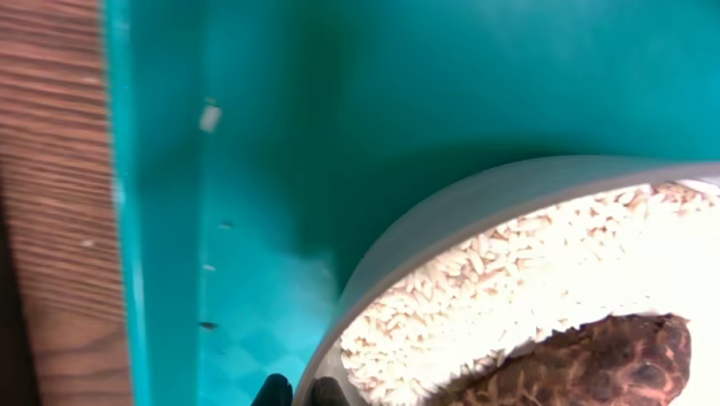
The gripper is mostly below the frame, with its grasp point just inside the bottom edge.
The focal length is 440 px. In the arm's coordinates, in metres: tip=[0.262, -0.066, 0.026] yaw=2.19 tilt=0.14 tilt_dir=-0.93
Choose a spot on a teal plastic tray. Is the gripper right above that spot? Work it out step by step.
Teal plastic tray: at (384, 96)
Going straight down, the gripper lands at: (313, 310)
Offset right in the image ≈ 0.014 m
Offset up in the image ≈ 0.059 m
Image right, in the arm's axes = (cos(yaw), sin(yaw)) = (cos(2.19), sin(2.19)) = (-0.580, 0.814)
Image up, in the arm's axes = (-sin(yaw), cos(yaw)) = (-0.814, -0.580)
Move = offset right · image right + offset up · image up = 0.014 · (-0.580, 0.814) + 0.059 · (-0.814, -0.580) = (-0.056, -0.023) m
New position = tip + move = (0.262, -0.066) + (-0.056, -0.023) = (0.206, -0.089) m
Length of the move = √((-0.056)² + (-0.023)²) = 0.061 m
Lined up (within 0.02 m)? 0.061 ≥ 0.02, so no
